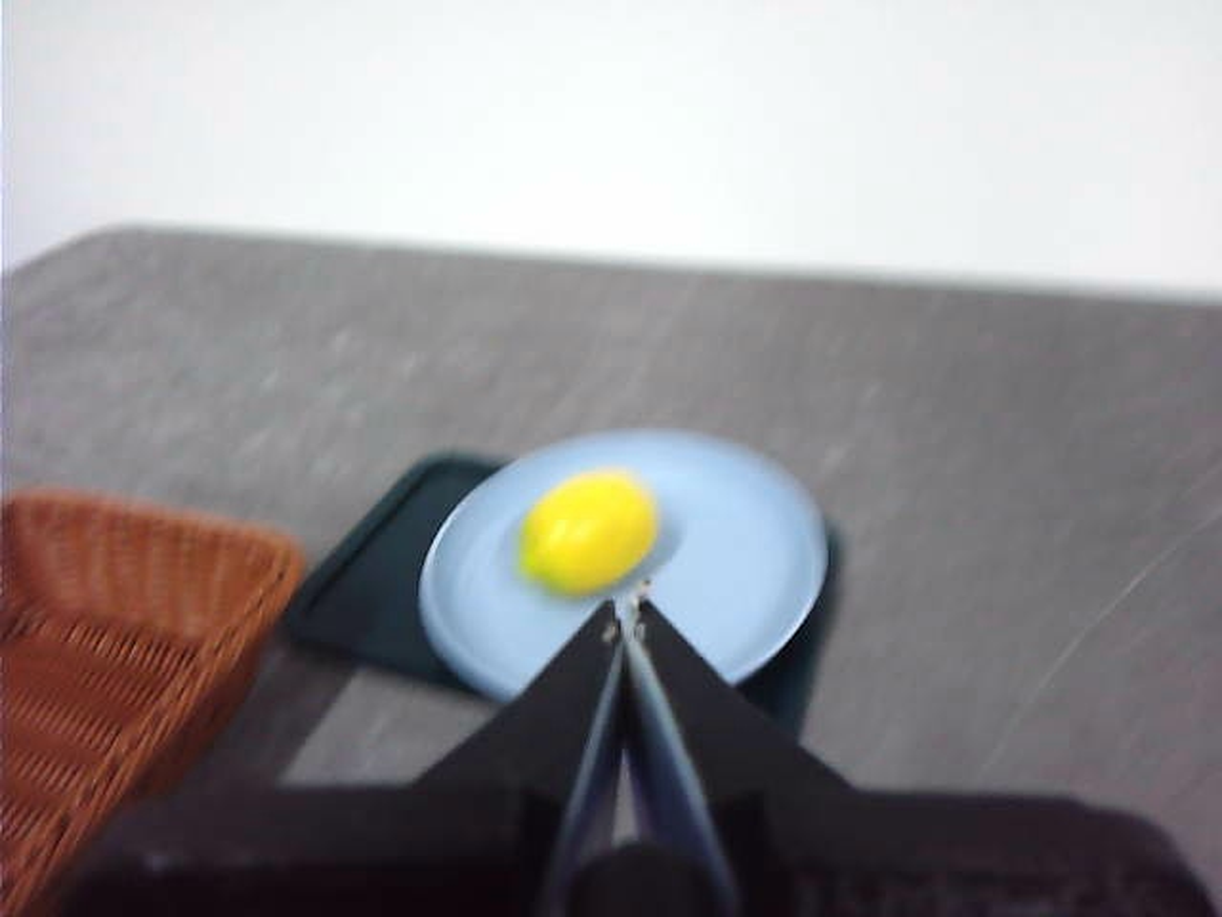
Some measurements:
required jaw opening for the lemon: 2.8in
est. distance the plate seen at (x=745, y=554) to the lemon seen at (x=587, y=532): 3.6in
